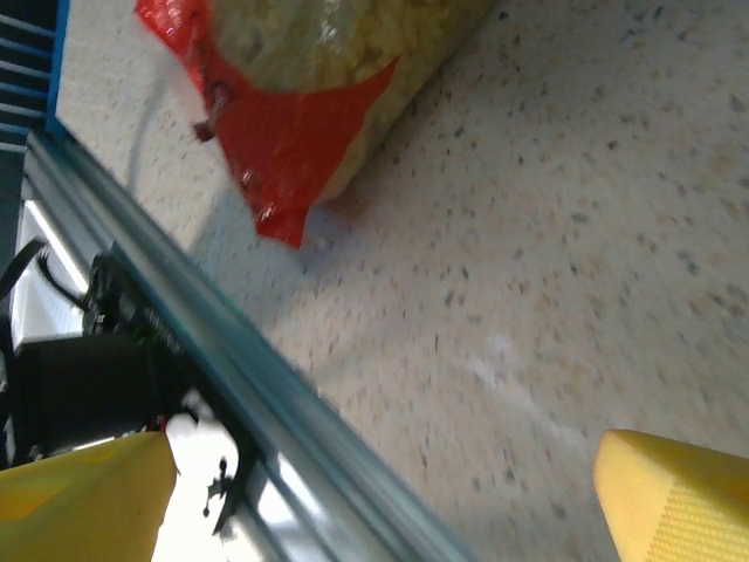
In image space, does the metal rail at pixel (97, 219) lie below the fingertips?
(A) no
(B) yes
A
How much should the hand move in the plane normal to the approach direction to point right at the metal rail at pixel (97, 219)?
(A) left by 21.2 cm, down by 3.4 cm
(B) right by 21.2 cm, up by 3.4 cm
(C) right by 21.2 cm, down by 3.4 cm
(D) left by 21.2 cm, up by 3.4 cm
A
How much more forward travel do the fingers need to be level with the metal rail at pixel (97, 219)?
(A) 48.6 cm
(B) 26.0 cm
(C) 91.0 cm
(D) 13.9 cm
B
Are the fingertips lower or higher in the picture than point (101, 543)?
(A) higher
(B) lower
A
